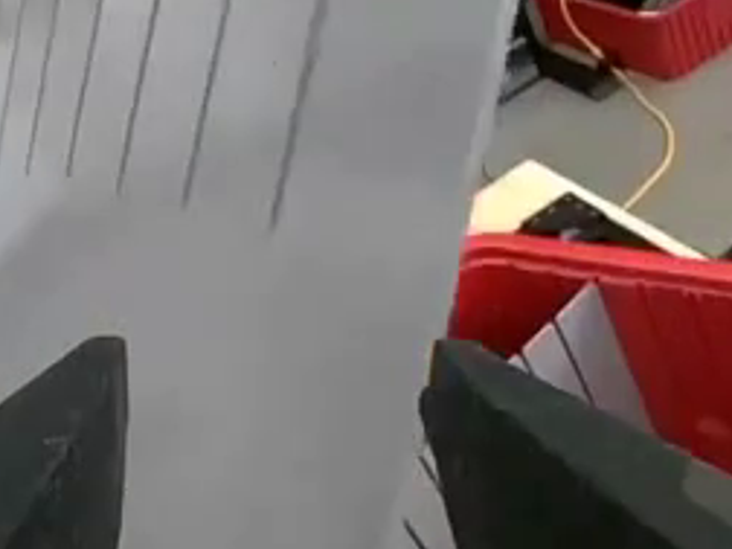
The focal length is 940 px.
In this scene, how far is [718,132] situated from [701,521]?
2405 millimetres

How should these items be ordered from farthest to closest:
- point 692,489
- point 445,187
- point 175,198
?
1. point 175,198
2. point 445,187
3. point 692,489

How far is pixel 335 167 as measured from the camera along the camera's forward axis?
142 mm

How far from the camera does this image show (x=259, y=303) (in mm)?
157

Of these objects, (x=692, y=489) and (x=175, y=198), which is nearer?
(x=692, y=489)

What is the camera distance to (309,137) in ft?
0.486

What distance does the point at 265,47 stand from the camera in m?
0.161

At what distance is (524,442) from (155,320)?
11.8cm

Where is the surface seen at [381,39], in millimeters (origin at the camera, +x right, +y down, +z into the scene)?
(2, -34, 135)

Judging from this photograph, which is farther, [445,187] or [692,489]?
[445,187]

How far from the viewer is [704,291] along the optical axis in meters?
0.607

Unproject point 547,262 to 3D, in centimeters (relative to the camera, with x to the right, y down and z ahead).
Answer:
(11.9, -0.9, 67.0)

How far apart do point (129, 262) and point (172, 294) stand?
0.024 m

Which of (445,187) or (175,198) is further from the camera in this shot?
(175,198)

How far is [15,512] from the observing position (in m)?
0.063

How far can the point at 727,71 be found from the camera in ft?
8.127

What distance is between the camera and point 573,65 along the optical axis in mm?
2713

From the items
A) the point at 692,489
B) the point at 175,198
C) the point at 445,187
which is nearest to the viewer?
the point at 692,489

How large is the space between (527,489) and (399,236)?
0.050m

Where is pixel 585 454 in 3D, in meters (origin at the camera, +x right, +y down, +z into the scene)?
(0.017, 0.014, 0.081)

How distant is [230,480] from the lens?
0.161 meters

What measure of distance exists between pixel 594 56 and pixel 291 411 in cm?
268.3

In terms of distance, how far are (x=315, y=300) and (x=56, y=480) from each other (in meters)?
0.077
